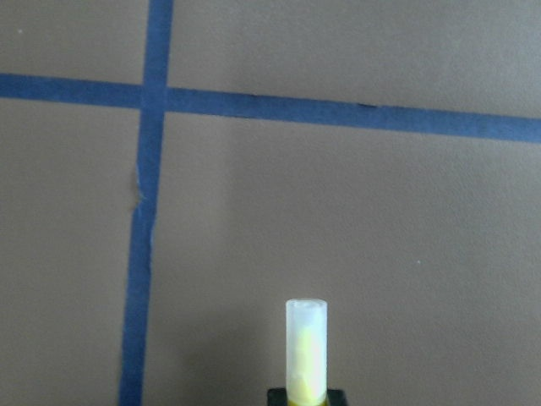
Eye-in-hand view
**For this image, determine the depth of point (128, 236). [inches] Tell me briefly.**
Point (128, 236) sits 6.5 inches from the camera.

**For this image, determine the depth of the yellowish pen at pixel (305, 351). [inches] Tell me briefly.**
The yellowish pen at pixel (305, 351) sits 5.4 inches from the camera.

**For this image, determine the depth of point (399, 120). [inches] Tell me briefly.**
Point (399, 120) sits 6.6 inches from the camera.

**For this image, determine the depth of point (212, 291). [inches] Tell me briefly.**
Point (212, 291) sits 6.5 inches from the camera.

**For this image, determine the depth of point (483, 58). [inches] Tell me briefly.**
Point (483, 58) sits 6.6 inches from the camera.

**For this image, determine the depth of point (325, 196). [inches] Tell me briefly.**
Point (325, 196) sits 6.5 inches from the camera.

